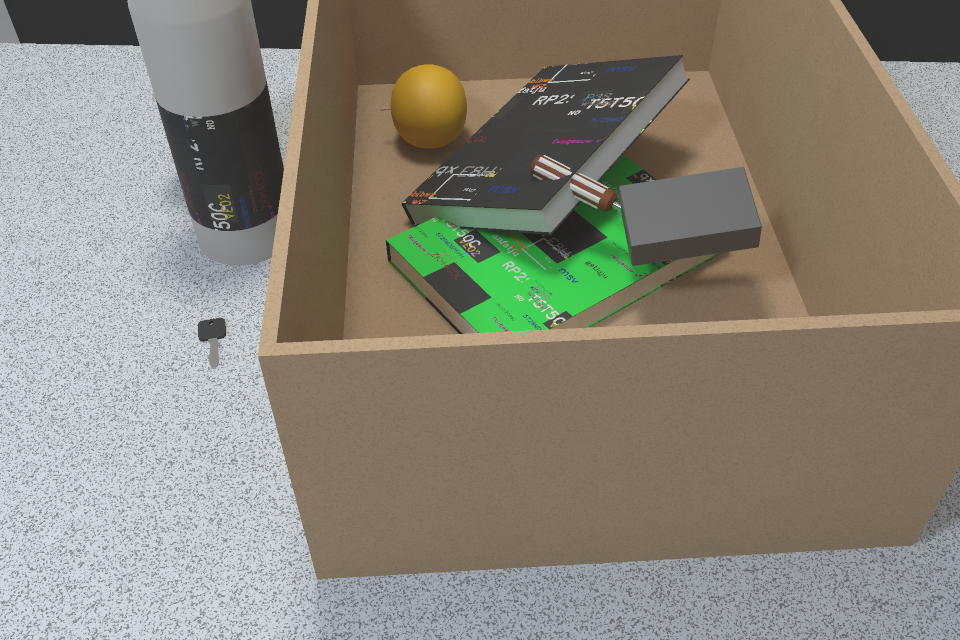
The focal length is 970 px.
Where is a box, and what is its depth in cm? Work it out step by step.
Pixel: (689, 216)
Edge pixels: (624, 226), (755, 206)
Size in the image = √((755 − 624)² + (226 − 206)²) = 133 px
Actual size ≈ 10.1 cm
Depth = focal length × actual size ÷ size in the image = 970 × 10.1 ÷ 133 = 73.7 cm
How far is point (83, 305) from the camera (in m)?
0.822
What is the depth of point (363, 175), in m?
0.937
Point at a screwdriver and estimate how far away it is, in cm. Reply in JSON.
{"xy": [577, 183], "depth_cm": 78.4}
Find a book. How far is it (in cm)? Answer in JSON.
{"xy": [555, 127], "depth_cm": 86.7}
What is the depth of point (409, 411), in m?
0.519
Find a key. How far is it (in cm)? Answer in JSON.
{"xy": [212, 337], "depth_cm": 79.0}
